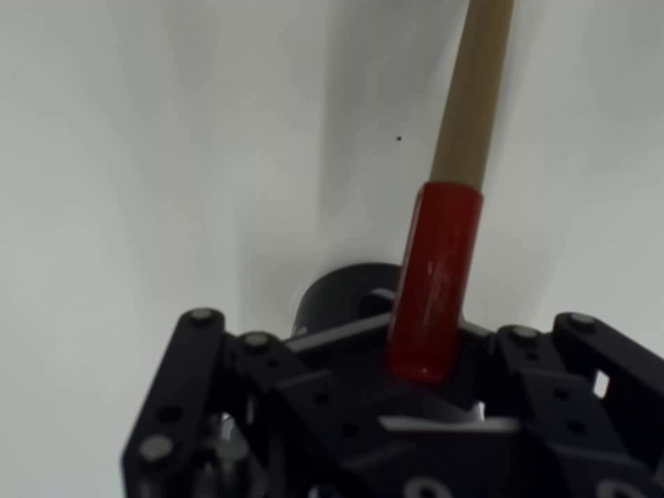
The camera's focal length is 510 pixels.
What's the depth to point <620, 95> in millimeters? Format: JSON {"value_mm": 185}
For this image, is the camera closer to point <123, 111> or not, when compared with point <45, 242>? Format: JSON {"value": true}
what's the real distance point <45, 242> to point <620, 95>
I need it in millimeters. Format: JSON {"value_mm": 265}
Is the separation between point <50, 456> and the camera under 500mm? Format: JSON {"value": true}
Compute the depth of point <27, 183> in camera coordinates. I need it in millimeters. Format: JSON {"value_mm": 236}
